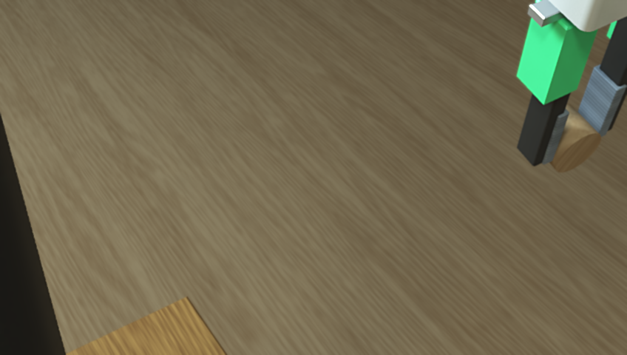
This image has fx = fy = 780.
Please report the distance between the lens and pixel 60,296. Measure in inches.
63.3 inches
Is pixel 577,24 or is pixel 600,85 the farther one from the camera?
pixel 600,85
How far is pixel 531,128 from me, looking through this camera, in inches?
17.2 inches
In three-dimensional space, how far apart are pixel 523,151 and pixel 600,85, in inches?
2.2 inches
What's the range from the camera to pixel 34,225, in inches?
69.2 inches
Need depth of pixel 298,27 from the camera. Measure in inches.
94.4 inches
